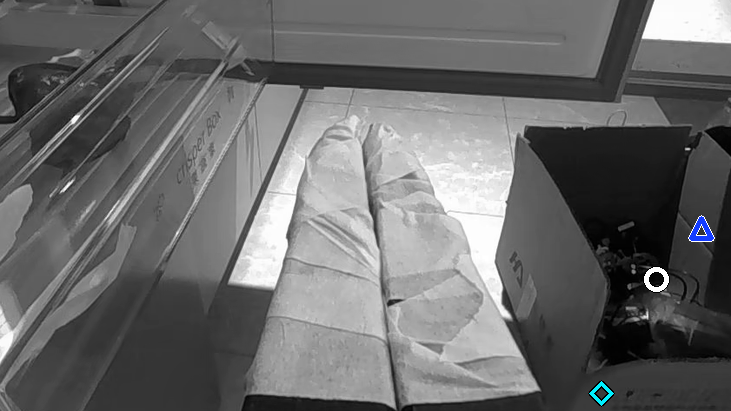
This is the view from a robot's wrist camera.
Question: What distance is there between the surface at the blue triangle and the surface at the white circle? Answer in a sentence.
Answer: Going straight from the surface at the blue triangle to the surface at the white circle covers 15.7 cm.

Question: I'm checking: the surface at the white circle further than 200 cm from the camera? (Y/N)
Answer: N

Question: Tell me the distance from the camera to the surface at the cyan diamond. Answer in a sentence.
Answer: Seen from the camera, the surface at the cyan diamond lies at a depth of 108.7 cm.

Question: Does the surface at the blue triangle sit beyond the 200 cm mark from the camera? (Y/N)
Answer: N

